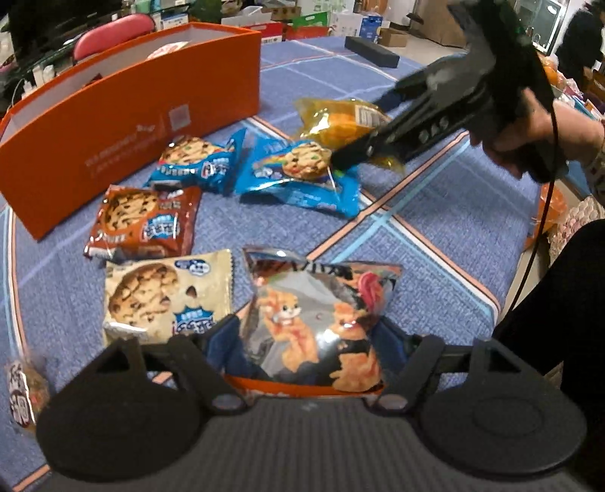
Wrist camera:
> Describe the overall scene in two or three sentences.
Several packaged snacks are spread out on a table covered with a blue checked cloth, next to an open orange box. A black gripper holds a snack bag in the foreground, while a person's hand holds another black gripper device over the packets at the upper right. The background is a cluttered room with boxes and other items.
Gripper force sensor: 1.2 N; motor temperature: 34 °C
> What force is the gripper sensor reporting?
1.2 N
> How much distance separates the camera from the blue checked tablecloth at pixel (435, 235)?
about 21.9cm
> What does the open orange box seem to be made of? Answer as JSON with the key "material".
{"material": "cardboard"}
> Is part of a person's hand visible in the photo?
Yes, a hand is visible on the right side.
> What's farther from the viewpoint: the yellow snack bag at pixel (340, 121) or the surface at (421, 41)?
the surface at (421, 41)
